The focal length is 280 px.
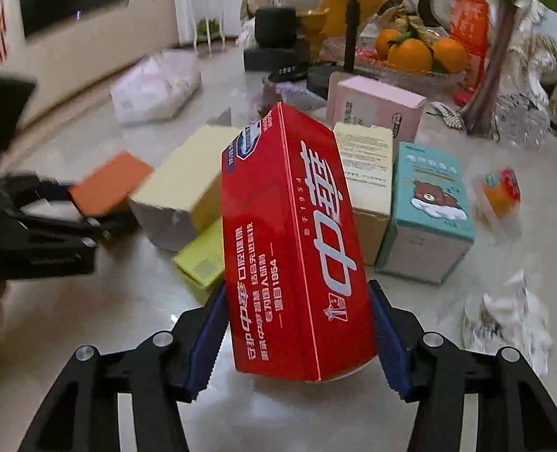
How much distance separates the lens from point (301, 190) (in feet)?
0.332

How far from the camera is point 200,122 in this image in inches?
12.46

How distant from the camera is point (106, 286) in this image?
16.4 cm

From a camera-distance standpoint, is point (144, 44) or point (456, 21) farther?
point (144, 44)

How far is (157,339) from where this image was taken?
0.250 ft

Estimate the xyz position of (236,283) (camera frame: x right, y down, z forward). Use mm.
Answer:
(-17, 23, 109)

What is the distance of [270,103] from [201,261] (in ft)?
0.678

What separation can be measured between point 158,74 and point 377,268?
34.2 cm

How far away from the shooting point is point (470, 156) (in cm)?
25.7

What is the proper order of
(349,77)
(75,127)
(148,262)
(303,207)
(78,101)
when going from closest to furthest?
(303,207) < (148,262) < (349,77) < (75,127) < (78,101)

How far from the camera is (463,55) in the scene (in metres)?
0.335

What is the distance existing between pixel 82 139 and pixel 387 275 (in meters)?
0.420

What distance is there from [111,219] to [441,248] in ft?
0.668

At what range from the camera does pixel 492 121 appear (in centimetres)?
28.9

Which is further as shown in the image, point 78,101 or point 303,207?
point 78,101

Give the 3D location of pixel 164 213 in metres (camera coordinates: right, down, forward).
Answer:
(-0.065, -0.007, 0.152)

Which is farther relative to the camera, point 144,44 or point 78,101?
point 144,44

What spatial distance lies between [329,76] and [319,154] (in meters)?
0.324

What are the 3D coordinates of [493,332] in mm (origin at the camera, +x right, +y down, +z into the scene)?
(103, 54, 99)

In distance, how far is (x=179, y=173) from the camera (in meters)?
0.165

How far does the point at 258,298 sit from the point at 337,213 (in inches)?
1.77

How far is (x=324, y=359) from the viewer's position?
0.260 ft

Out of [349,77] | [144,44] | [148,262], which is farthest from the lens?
[144,44]
